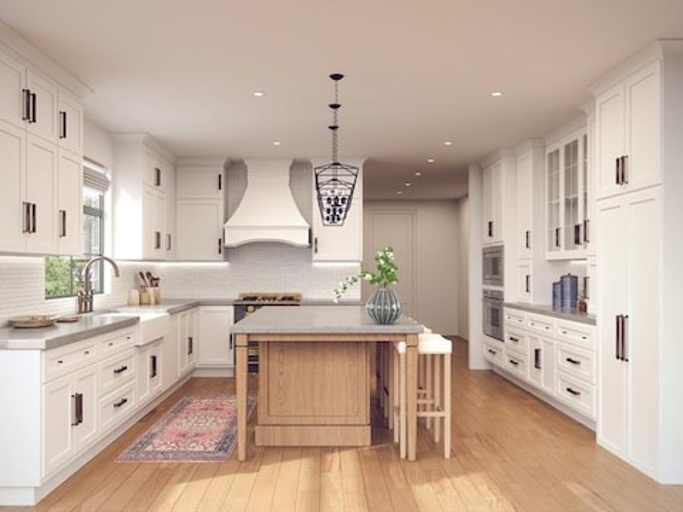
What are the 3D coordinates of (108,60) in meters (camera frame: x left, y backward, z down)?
(1.49, -3.84, -1.26)

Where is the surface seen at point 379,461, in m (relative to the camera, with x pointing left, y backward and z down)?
(-0.25, -4.03, 1.37)

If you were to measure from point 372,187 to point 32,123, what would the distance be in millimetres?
6503

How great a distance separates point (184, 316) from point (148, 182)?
146 cm

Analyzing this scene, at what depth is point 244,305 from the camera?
6.92 metres

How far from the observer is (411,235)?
11.5m

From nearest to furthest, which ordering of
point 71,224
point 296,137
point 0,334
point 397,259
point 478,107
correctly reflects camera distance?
point 0,334
point 71,224
point 478,107
point 296,137
point 397,259

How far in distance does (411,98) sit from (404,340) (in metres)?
1.92

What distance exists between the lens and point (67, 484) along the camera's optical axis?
3531 millimetres

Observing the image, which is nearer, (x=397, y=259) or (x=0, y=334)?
(x=0, y=334)

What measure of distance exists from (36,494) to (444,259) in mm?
9042

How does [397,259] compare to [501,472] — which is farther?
[397,259]

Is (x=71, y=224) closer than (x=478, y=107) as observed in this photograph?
Yes

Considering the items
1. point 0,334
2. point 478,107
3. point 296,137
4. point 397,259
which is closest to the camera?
point 0,334

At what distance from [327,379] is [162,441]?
4.29ft

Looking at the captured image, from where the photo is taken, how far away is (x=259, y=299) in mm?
7093

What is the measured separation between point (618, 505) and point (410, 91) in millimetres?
3041

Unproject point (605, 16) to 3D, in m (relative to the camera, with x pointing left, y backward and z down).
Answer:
(-1.41, -3.27, -1.28)

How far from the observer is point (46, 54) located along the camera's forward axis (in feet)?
12.2

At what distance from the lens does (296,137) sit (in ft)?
20.0

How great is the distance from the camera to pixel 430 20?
10.7 ft

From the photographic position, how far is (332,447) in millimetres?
4344

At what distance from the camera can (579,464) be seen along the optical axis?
13.2 ft
